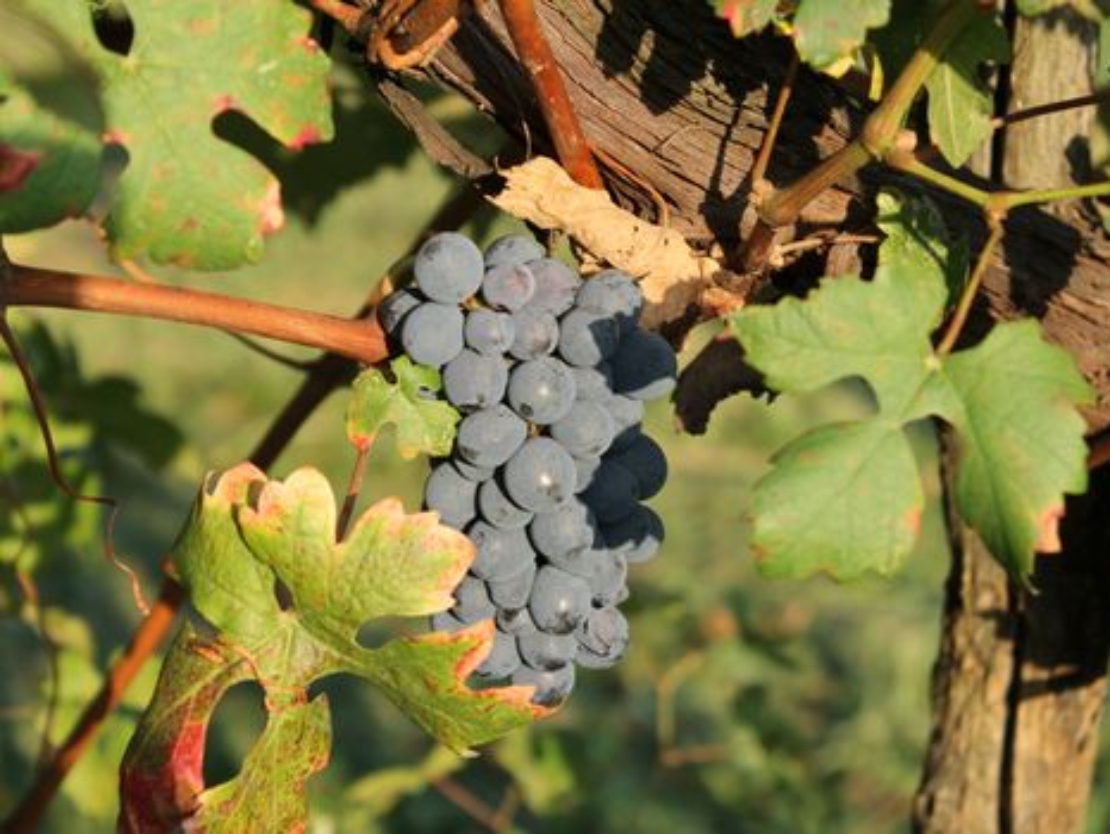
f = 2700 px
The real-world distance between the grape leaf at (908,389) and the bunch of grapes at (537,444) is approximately 100 mm.
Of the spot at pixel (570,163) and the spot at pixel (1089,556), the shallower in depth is the spot at pixel (570,163).
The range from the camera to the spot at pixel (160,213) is 693 mm.
